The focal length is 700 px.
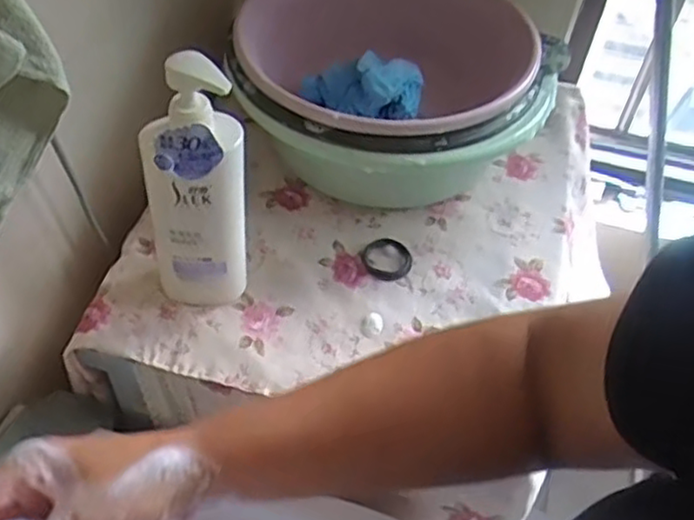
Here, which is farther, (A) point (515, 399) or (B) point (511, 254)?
(B) point (511, 254)

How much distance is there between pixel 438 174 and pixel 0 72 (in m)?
0.45

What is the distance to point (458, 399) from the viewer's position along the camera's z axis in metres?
0.37

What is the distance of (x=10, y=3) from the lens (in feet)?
1.28

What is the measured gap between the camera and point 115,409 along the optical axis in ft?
2.48

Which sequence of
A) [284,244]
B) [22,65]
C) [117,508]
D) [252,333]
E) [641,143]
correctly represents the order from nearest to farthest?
[117,508] < [22,65] < [252,333] < [284,244] < [641,143]

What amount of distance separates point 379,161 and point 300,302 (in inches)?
6.59

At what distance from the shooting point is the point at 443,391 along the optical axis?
1.207 ft

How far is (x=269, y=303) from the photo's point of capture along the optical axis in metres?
0.72

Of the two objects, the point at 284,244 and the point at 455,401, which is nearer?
the point at 455,401

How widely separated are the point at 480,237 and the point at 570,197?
0.18 metres

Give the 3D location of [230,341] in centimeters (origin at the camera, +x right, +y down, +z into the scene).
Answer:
(-11.6, 8.0, 68.9)

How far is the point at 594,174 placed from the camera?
4.054 ft

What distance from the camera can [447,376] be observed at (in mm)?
368

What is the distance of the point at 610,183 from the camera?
48.72 inches

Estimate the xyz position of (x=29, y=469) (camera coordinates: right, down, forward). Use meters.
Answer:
(-0.161, 0.106, 0.354)

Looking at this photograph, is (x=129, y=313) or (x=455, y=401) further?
(x=129, y=313)

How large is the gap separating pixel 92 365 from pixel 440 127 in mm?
423

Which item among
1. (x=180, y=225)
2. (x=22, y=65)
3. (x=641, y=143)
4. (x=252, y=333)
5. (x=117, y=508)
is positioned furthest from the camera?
(x=641, y=143)

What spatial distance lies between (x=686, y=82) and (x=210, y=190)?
1.14 meters

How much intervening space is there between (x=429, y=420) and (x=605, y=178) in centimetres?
98.8

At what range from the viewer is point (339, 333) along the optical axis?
71.2 centimetres

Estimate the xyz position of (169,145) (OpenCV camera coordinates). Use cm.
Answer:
(-14.4, -9.3, 56.4)
